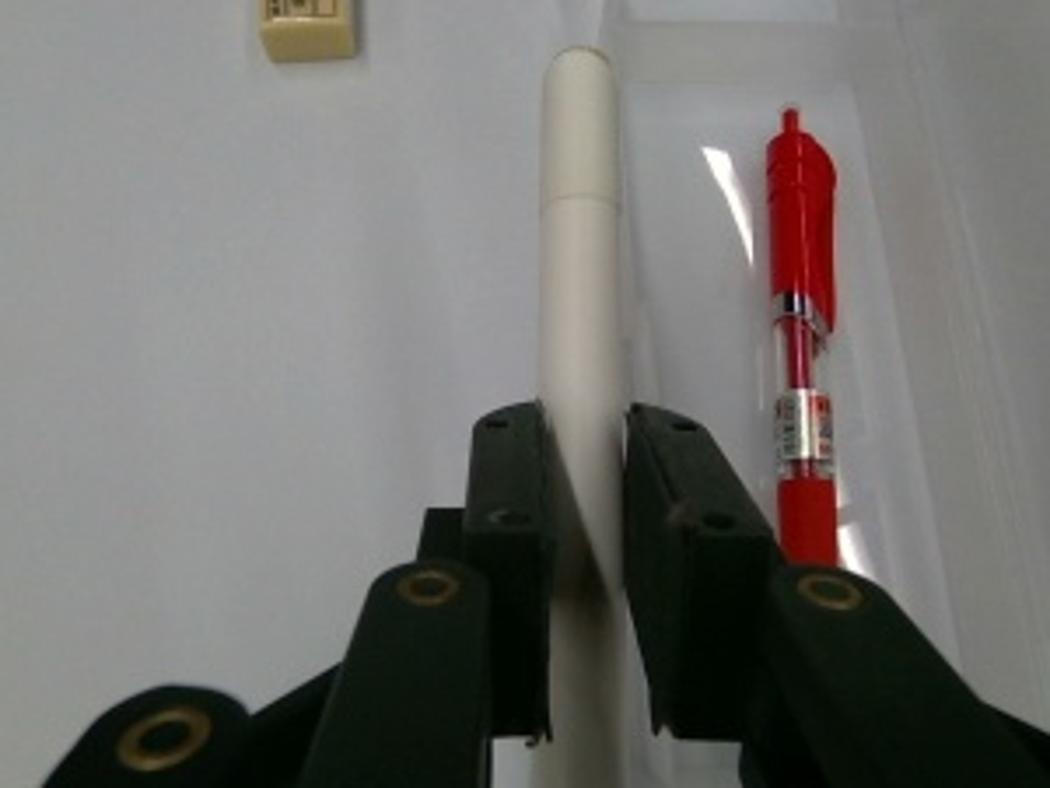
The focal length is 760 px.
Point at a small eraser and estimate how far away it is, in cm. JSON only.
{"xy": [309, 29], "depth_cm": 19.1}
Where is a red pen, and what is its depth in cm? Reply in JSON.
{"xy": [799, 162], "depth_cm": 18.1}
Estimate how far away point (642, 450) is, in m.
0.09
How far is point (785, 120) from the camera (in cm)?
18.7
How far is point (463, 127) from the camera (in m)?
0.20
